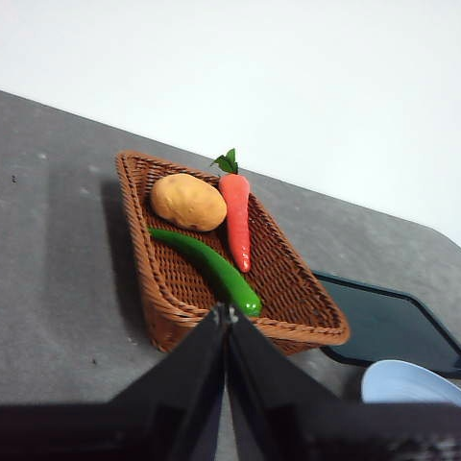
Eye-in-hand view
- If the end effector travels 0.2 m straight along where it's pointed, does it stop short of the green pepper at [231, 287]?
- Yes
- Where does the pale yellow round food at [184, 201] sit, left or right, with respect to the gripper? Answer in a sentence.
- To reach the pale yellow round food at [184, 201], the hand has to go left.
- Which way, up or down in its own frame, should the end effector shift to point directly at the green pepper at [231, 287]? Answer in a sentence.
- In the gripper frame, pointing straight at the green pepper at [231, 287] requires the gripper to move down.
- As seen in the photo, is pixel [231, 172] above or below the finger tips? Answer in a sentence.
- In the photo, pixel [231, 172] is above the finger tips.
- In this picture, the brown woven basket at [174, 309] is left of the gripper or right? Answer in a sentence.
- With the gripper as reference, the brown woven basket at [174, 309] sits to the left.
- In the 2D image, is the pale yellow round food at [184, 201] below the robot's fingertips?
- No.
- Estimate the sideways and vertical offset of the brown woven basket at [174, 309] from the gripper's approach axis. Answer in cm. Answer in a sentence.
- To line the gripper up with the brown woven basket at [174, 309] in its own frame, it should move 3.5 cm left and 8.5 cm down.
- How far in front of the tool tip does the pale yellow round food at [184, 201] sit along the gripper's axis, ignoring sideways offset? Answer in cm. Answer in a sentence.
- Moving straight along its axis, the tool tip reaches the level of the pale yellow round food at [184, 201] after 35.5 cm.
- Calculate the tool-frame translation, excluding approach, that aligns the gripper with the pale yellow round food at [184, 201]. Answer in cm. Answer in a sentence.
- In the gripper's own frame, pointing the fingers straight at the pale yellow round food at [184, 201] calls for a shift of 4.5 cm left and 6.8 cm down.
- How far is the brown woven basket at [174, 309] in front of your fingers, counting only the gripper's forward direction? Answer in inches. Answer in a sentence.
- The approach depth from the fingertips to the brown woven basket at [174, 309] is about 5.9 in.
